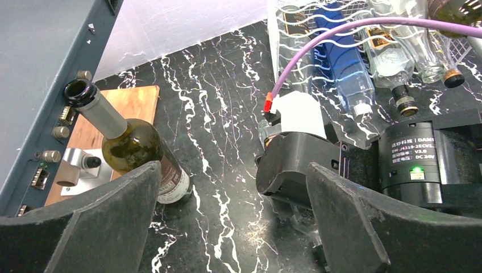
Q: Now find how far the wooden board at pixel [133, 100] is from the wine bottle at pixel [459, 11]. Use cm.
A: Roughly 64.6 cm in a straight line.
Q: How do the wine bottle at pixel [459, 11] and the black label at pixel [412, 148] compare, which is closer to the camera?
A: Going with the black label.
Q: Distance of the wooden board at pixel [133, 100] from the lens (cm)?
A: Approximately 58.1 cm.
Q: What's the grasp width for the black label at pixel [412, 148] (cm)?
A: Something like 1.7 cm.
